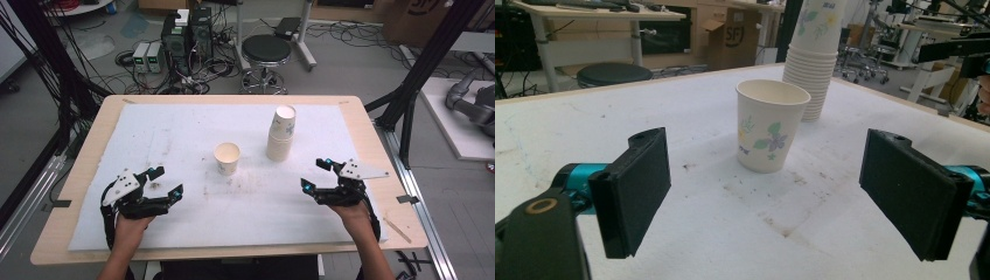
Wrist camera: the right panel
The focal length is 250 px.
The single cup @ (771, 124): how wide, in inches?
about 2.3 in
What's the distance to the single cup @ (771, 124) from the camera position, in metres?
about 0.231 m
